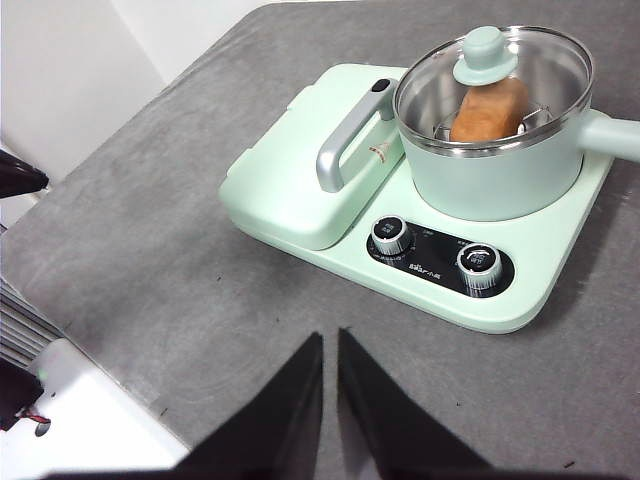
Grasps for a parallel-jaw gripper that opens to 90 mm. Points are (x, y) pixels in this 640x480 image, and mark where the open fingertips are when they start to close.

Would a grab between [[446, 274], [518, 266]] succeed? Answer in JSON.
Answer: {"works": true}

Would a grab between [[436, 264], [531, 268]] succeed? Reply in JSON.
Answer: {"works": true}

